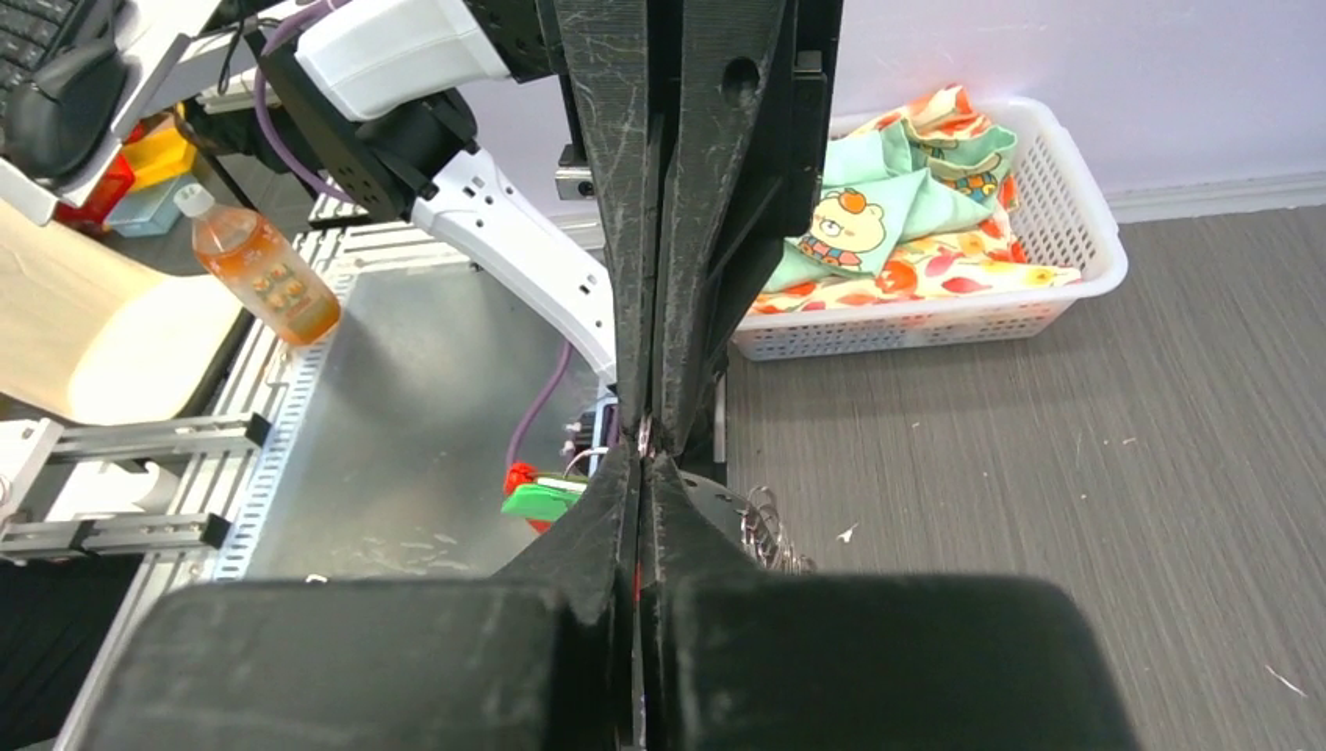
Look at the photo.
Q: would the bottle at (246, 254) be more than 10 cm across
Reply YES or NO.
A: NO
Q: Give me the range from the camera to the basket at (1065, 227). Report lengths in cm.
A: Roughly 59 cm
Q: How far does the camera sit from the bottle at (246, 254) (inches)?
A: Roughly 27 in
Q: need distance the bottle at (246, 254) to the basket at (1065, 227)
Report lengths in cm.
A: Roughly 78 cm
